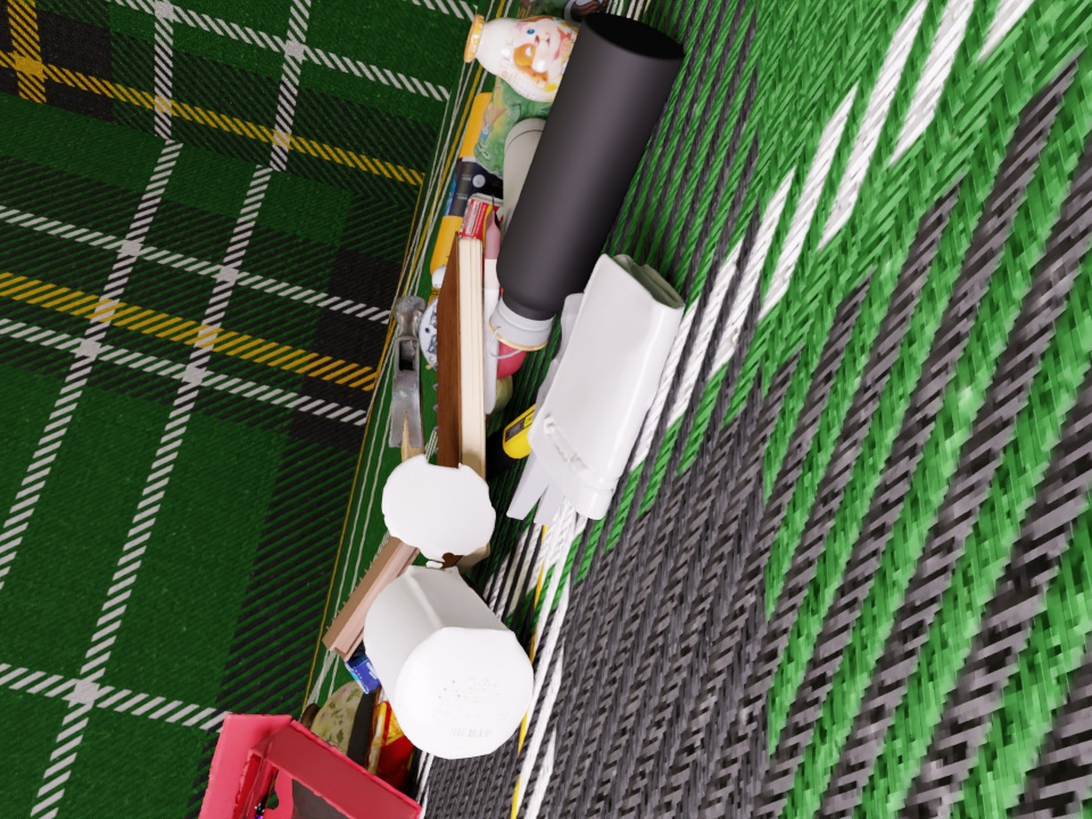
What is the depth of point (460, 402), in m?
0.758
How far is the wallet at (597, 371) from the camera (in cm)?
51.4
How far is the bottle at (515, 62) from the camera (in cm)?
79.6
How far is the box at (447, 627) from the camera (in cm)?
59.6
